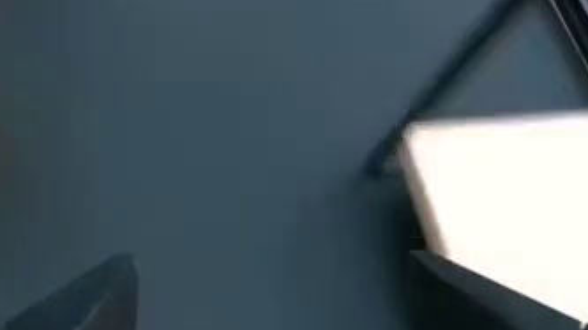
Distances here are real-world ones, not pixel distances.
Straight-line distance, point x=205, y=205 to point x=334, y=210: 3.0 inches.
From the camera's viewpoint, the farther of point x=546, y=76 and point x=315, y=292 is point x=546, y=76.
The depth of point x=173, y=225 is 12.0 inches.
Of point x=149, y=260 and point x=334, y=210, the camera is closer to point x=149, y=260.
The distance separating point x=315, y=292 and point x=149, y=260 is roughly 3.6 inches.
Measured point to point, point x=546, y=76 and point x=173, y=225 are 11.5 inches apart.
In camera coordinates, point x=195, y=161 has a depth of 12.9 inches.
